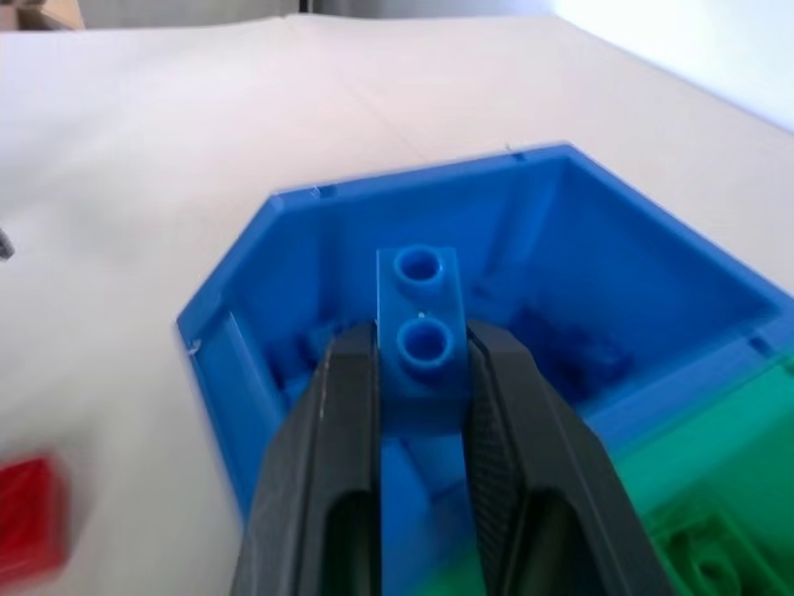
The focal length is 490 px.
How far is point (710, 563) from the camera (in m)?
0.151
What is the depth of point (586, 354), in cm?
21.8
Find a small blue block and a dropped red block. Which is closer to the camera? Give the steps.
Small blue block: at (426, 379), depth ≈ 7.9 cm
Dropped red block: at (34, 499), depth ≈ 14.4 cm
Depths: 7.9 < 14.4
Closer: small blue block
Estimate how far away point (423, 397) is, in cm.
7.7
